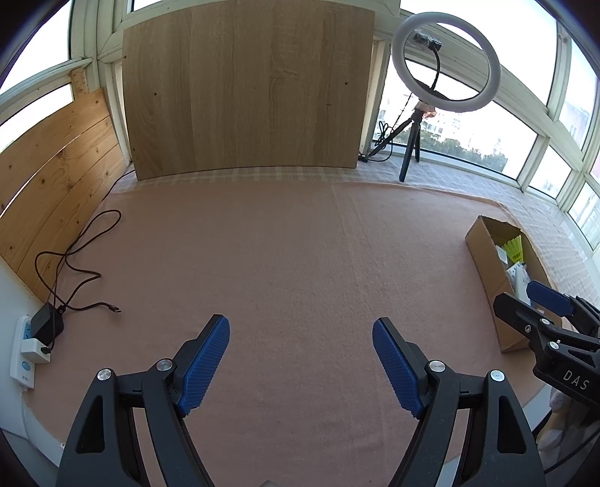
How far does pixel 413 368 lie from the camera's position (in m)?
0.068

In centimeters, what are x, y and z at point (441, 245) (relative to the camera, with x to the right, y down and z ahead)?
(26.1, -1.9, 37.5)

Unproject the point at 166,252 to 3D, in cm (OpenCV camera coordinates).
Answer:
(-21.3, -0.6, 32.1)

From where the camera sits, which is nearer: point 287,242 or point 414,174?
point 287,242

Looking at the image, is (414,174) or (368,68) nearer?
(368,68)

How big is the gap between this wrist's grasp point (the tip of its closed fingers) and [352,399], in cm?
15.6

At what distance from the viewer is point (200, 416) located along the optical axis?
0.184 meters

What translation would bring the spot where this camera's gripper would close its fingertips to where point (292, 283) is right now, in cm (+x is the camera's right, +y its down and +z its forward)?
(-1.1, 0.2, 17.4)

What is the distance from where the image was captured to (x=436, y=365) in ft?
0.220

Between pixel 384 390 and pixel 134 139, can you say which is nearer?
pixel 384 390

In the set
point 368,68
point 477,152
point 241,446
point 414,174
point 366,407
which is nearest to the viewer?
point 241,446

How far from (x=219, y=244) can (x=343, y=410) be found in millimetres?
284

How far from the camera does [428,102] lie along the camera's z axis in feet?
1.296

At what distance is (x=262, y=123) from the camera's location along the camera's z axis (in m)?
0.430

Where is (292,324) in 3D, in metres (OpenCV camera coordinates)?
(-0.010, 0.082, 0.268)

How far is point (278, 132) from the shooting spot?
450 mm

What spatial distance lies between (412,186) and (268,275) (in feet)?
1.360

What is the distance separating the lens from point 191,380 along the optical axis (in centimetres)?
6.7

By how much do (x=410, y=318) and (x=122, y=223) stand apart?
20.85 inches

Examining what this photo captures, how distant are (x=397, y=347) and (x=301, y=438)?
0.604ft

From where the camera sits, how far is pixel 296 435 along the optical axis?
183 mm

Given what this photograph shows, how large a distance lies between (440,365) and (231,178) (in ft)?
1.604

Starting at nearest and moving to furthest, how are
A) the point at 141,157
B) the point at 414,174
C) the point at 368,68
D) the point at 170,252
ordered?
the point at 170,252 → the point at 368,68 → the point at 141,157 → the point at 414,174

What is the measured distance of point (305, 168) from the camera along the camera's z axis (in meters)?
0.507

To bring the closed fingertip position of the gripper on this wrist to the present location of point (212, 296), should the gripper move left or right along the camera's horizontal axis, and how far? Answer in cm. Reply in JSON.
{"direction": "left", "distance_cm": 11.4}

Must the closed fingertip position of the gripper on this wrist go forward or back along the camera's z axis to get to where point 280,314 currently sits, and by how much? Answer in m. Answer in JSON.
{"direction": "forward", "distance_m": 0.145}

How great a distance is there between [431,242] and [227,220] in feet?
1.205
